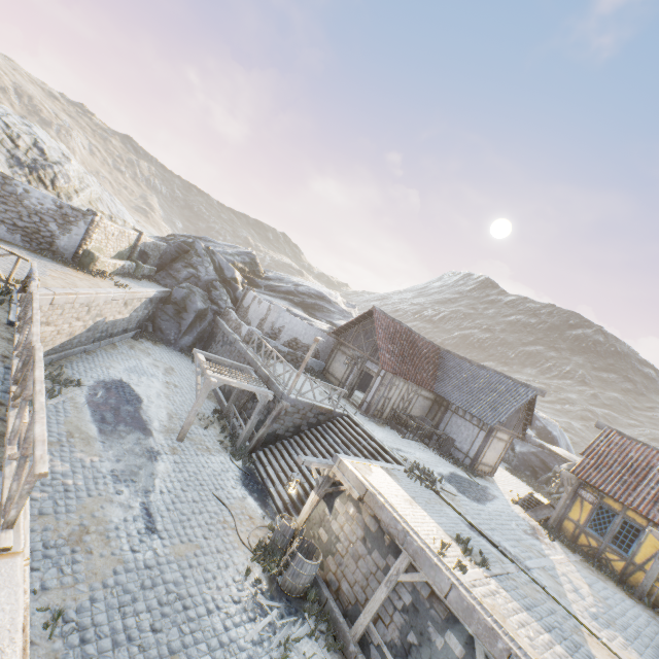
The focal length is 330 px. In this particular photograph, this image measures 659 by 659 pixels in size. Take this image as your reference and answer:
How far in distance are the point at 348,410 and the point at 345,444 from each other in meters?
2.82

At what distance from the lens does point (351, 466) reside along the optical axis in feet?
36.4

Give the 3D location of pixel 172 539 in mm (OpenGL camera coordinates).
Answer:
(-4315, -5758, -9055)

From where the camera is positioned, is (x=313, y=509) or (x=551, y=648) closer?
(x=551, y=648)

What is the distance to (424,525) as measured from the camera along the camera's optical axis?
384 inches

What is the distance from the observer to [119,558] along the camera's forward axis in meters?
7.84

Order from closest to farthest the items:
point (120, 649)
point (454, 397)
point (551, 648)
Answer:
1. point (120, 649)
2. point (551, 648)
3. point (454, 397)

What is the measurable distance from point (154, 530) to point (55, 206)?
17.1 meters

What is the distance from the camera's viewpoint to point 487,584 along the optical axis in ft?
27.4

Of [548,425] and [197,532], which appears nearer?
[197,532]

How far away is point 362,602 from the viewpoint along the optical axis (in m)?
8.80

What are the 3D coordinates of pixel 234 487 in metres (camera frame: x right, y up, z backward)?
(-3.61, -6.00, -12.50)

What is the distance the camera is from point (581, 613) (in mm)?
9398

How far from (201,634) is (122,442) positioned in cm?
702

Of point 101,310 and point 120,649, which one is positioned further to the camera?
point 101,310

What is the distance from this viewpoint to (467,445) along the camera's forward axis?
19.6 meters

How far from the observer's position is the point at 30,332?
6895 mm

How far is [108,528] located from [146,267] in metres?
21.9

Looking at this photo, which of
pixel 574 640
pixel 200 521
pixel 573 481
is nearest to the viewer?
pixel 574 640

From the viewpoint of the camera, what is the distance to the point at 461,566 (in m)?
8.41

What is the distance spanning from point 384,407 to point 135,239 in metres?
21.0

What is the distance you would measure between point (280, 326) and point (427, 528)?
15.2 metres

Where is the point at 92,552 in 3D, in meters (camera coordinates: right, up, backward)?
(-5.51, -5.18, -7.66)
